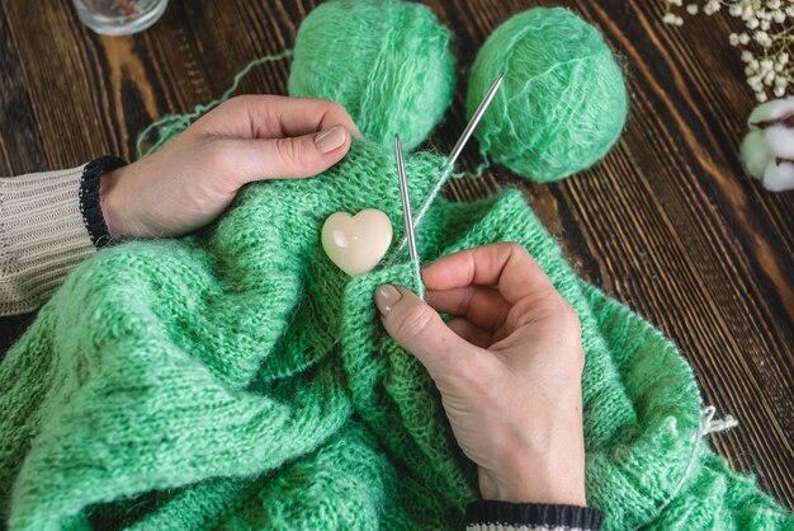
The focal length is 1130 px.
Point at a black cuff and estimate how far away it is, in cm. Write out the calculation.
Location: (93, 198)
Edges: (94, 245), (100, 156)
Size in the image = √((100 - 94)² + (245 - 156)²) = 89 px
Physical size ≈ 6.4 cm
Distance from the camera = focal length · physical size / size in the image = 1130 · 6.4 / 89 = 81.3 cm
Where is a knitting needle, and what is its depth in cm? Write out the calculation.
Location: (455, 153)
Edges: (397, 254), (502, 73)
Size in the image = √((502 - 397)² + (254 - 73)²) = 209 px
Physical size ≈ 14.7 cm
Distance from the camera = focal length · physical size / size in the image = 1130 · 14.7 / 209 = 79.5 cm
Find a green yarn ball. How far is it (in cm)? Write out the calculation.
Location: (548, 94)
Edges: (542, 8), (554, 179)
Size in the image = √((554 - 542)² + (179 - 8)²) = 171 px
Physical size ≈ 13.0 cm
Distance from the camera = focal length · physical size / size in the image = 1130 · 13.0 / 171 = 85.9 cm
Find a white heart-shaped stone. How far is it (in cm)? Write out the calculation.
Location: (357, 240)
Edges: (325, 252), (391, 228)
Size in the image = √((391 - 325)² + (252 - 228)²) = 70 px
Physical size ≈ 4.7 cm
Distance from the camera = focal length · physical size / size in the image = 1130 · 4.7 / 70 = 75.9 cm
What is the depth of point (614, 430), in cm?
77.1
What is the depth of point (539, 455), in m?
0.70
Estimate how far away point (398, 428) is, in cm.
76.9
